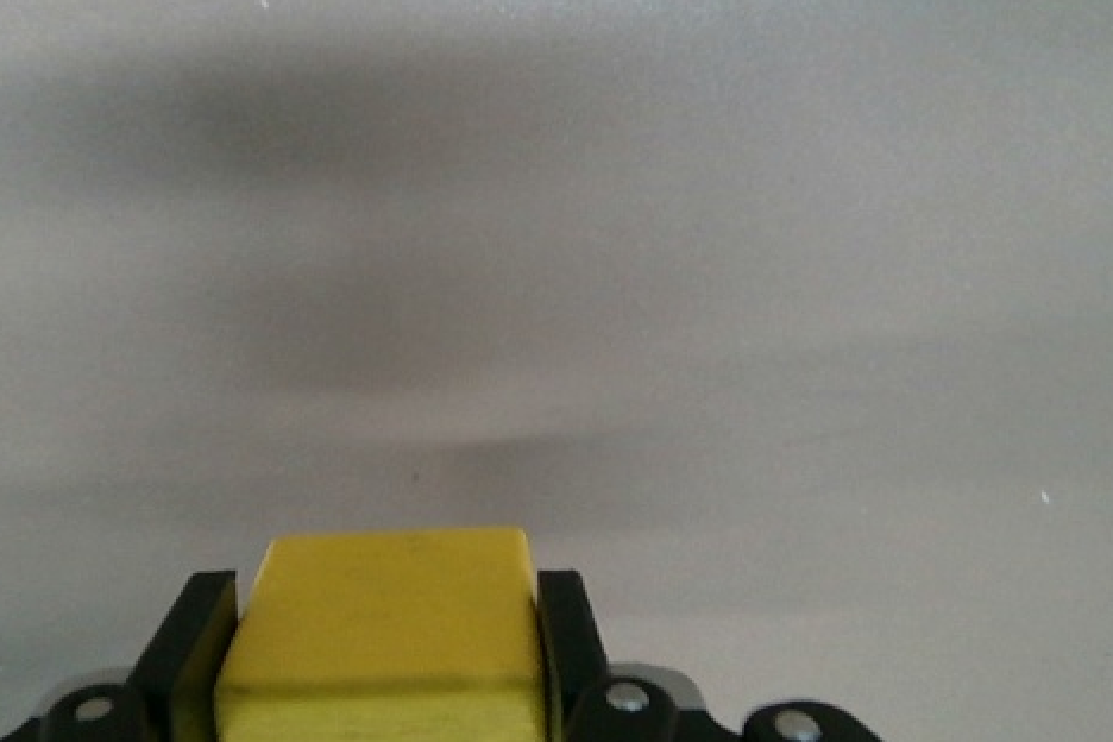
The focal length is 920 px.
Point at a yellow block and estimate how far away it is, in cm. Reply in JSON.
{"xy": [379, 681], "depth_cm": 12.6}
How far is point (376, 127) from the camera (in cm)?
19.8
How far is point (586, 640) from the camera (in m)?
0.13
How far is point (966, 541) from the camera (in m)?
0.22
